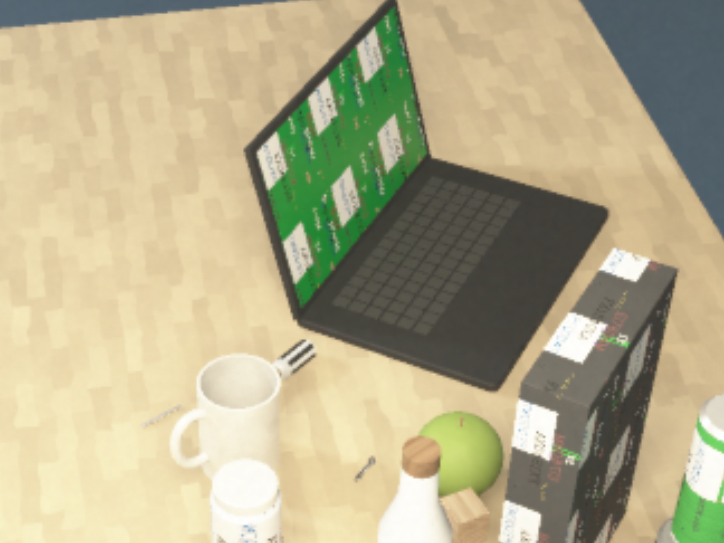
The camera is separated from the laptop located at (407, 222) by 5.9 feet.
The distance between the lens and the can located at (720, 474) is 3.8 feet.
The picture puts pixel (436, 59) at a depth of 6.9 feet.
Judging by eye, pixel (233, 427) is 4.7 feet from the camera.
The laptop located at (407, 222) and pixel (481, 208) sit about 0.3 feet from each other.
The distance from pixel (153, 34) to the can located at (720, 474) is 4.0 feet.
